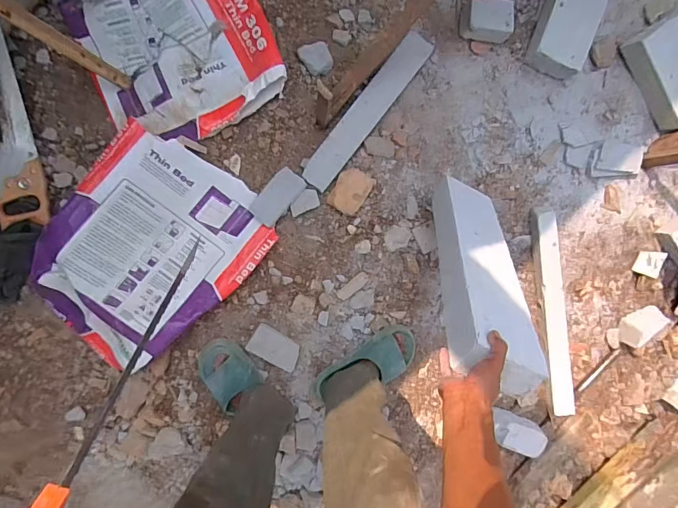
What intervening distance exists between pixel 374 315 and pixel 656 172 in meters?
0.882

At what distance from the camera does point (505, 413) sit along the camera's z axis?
116.3 cm

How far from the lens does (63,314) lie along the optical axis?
3.293 feet

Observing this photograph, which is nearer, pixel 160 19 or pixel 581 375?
pixel 160 19

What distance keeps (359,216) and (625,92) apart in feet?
2.551

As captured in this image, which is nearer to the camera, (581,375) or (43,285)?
(43,285)

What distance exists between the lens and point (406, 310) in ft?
3.777

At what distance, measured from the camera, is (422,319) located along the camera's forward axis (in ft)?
3.793

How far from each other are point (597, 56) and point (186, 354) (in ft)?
4.281

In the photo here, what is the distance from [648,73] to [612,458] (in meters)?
1.131

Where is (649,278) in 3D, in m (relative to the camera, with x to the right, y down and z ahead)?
(0.908, 0.071, 1.235)

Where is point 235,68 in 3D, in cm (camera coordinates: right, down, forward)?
(-24.0, -43.2, 100.2)

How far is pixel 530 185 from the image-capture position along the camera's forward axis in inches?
44.71

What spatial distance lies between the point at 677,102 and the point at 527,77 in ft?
1.316

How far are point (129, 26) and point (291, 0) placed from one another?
1.208 ft

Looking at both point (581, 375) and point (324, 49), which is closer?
point (324, 49)

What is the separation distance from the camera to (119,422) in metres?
1.092

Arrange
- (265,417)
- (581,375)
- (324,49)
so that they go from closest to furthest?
(265,417), (324,49), (581,375)

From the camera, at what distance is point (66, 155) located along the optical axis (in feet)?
3.173

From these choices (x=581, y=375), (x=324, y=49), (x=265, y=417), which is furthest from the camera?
(x=581, y=375)

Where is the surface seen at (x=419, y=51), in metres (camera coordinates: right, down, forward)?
(0.195, -0.491, 1.032)

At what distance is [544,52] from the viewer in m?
1.023

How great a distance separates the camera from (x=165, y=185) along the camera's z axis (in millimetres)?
987
